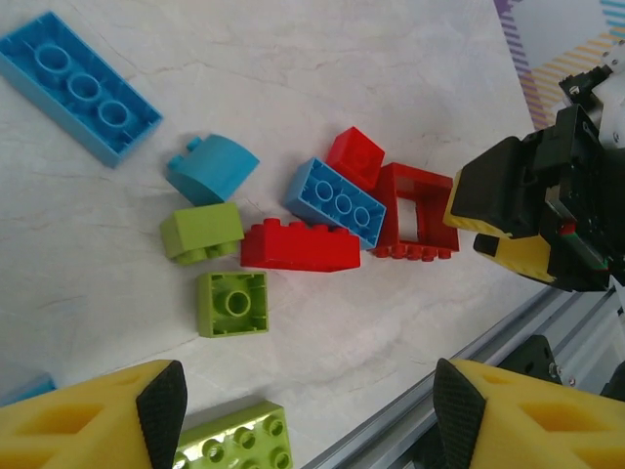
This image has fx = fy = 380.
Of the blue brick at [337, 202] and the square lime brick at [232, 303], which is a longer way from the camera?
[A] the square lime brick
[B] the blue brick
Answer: [B] the blue brick
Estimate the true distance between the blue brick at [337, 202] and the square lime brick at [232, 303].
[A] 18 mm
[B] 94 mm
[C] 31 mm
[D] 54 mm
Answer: [B] 94 mm
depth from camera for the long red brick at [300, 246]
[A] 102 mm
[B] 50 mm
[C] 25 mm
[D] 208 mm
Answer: [D] 208 mm
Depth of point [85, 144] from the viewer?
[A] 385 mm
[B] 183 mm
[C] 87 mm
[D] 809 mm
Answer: [B] 183 mm
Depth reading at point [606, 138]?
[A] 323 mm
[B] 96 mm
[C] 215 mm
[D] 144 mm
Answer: [C] 215 mm
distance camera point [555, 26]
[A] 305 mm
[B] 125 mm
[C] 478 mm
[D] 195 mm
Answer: [C] 478 mm
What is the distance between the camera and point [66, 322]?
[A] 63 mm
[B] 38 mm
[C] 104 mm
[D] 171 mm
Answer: [D] 171 mm
